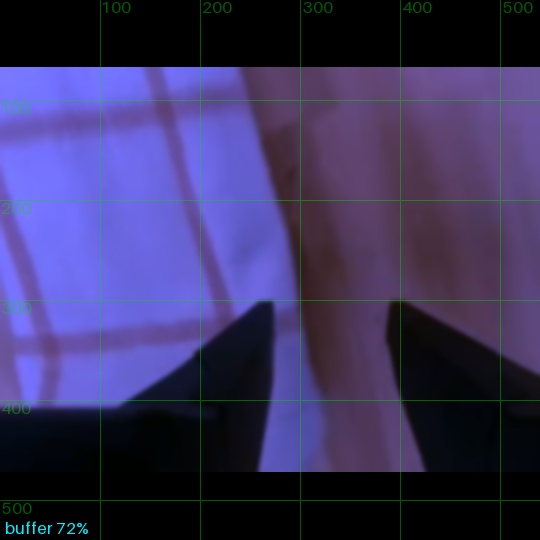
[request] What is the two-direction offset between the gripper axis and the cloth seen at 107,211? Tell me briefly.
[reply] Correction is 7.8 cm left and 1.7 cm up.
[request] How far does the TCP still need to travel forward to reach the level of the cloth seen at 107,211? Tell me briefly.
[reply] 4.7 cm ahead.
